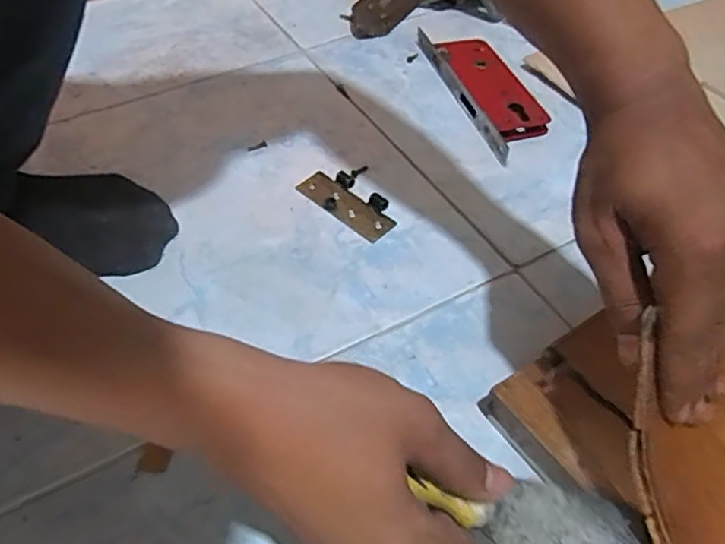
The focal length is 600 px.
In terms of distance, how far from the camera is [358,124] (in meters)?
0.605

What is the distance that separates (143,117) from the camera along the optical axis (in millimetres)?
621

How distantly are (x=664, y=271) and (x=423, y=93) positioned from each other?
422 millimetres

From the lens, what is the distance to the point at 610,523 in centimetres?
30.6

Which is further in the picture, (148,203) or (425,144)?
(425,144)

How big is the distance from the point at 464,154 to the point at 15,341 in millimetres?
439

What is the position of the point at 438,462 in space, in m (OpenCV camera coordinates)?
(0.033, 0.083, 0.260)

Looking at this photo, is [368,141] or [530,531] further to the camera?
[368,141]

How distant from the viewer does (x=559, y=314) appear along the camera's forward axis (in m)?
0.447

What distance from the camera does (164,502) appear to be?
354 mm

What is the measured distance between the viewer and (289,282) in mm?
479

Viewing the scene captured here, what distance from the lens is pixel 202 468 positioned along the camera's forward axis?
0.367 metres

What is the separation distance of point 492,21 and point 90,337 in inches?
25.95

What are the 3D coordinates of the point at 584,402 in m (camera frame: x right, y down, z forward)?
(0.133, 0.078, 0.359)

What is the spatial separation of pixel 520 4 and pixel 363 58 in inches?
16.04

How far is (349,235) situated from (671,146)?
27.3cm

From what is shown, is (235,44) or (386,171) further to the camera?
(235,44)

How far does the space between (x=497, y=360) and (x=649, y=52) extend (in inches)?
8.54

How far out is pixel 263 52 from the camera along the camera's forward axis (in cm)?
70.4

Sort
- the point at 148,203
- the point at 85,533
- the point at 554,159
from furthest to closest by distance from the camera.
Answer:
the point at 554,159, the point at 148,203, the point at 85,533

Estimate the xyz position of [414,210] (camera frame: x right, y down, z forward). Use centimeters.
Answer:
(4.5, -5.3, 51.5)

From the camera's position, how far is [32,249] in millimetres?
235

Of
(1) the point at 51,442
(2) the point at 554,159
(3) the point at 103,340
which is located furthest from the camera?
(2) the point at 554,159
